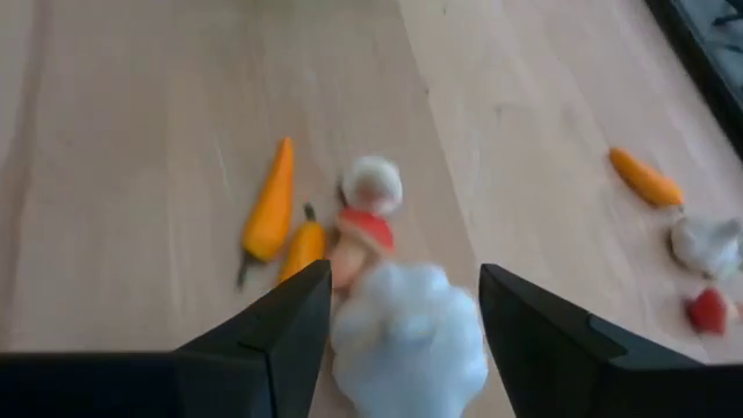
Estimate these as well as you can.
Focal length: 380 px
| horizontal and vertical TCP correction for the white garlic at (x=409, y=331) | Left: 0.0 inches / down: 0.7 inches. |
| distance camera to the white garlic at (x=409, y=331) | 4.4 inches. |
